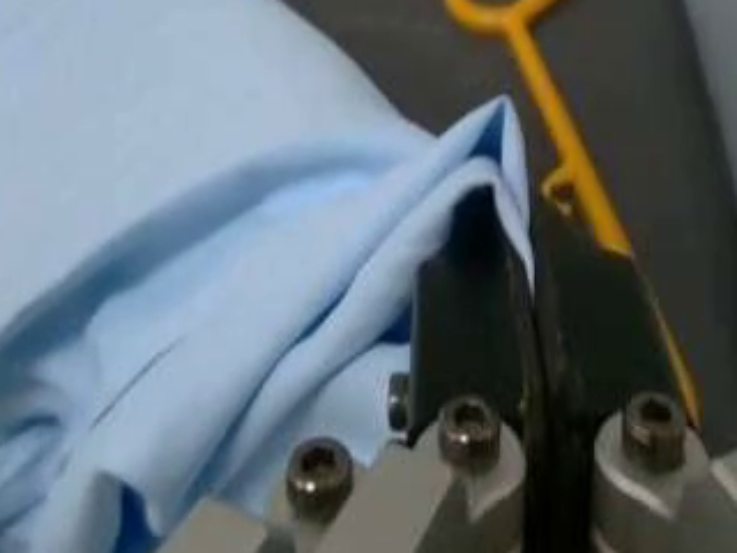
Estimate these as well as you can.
**What's nearer the camera in this picture, the surface at (459, 61) or the surface at (505, 358)?
A: the surface at (459, 61)
B: the surface at (505, 358)**
B

**How far off is the surface at (519, 206) from whoever took this picture?
A: 66 mm
B: 128 mm**
B

**Depth of the surface at (687, 307) from the viewer?
A: 512 mm
B: 312 mm**
B

**Does the surface at (473, 335) fall at a range of less than 60 mm from the camera?
A: No
B: Yes**
A

**What's the z-distance of the surface at (484, 379) from the camera?
A: 276 mm
B: 100 mm
C: 166 mm**
B

